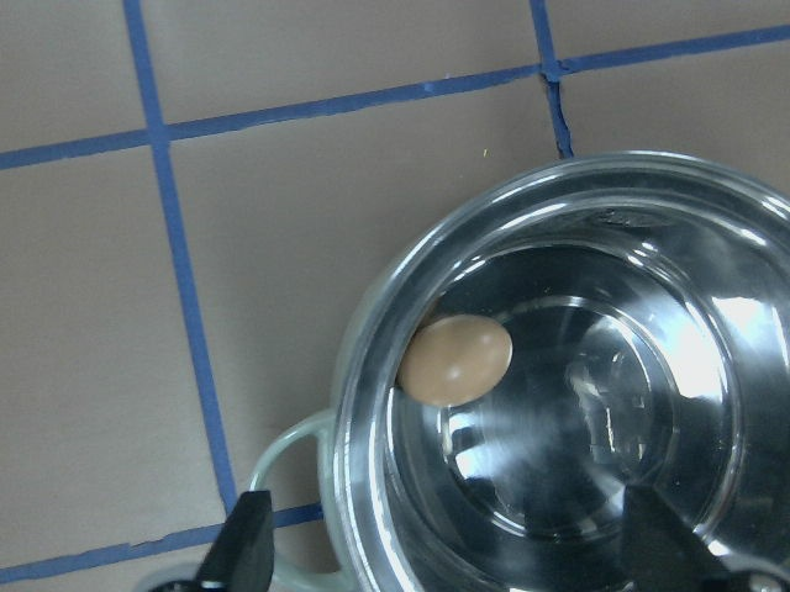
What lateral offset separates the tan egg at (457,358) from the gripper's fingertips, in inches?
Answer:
Just about 0.6 inches to the right.
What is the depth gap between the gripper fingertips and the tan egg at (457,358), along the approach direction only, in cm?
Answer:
11.4 centimetres ahead.
